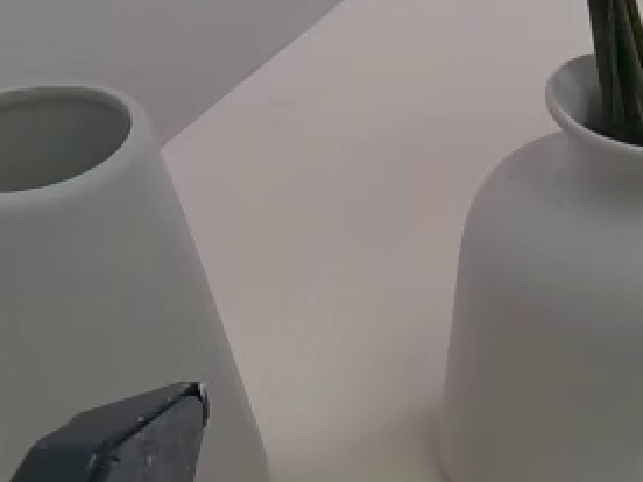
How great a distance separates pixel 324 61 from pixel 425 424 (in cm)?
30.2

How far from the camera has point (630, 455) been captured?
260mm

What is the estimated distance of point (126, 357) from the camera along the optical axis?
0.237m

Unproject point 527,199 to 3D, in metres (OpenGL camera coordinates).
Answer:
(0.052, 0.010, -0.229)

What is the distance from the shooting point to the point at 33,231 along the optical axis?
21.1 centimetres

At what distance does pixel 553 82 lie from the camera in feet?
0.769

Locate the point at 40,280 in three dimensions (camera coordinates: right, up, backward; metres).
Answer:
(-0.064, -0.010, -0.217)

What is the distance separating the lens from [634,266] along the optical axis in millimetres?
227

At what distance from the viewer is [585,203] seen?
225 millimetres

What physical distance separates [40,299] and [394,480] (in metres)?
0.141

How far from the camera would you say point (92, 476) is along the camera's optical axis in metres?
0.074

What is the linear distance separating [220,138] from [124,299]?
27.8cm

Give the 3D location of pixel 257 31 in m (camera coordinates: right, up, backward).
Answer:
(-0.039, 0.131, -0.608)

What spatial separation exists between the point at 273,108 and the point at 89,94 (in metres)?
0.296

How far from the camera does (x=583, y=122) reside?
0.239m

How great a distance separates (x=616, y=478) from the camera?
0.866ft
